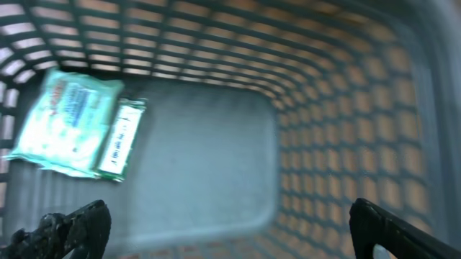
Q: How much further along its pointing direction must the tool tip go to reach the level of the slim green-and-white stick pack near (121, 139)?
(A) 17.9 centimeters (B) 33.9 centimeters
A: (A) 17.9 centimeters
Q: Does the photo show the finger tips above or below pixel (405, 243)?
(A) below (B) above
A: (B) above
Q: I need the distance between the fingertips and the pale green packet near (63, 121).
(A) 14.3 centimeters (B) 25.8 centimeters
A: (B) 25.8 centimeters
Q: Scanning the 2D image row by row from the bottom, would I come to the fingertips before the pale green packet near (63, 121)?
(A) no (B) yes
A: (B) yes
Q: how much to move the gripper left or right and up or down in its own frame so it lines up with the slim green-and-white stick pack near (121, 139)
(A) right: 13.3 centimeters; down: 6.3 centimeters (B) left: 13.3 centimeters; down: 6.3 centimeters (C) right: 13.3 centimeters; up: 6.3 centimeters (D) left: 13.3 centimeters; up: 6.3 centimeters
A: (B) left: 13.3 centimeters; down: 6.3 centimeters
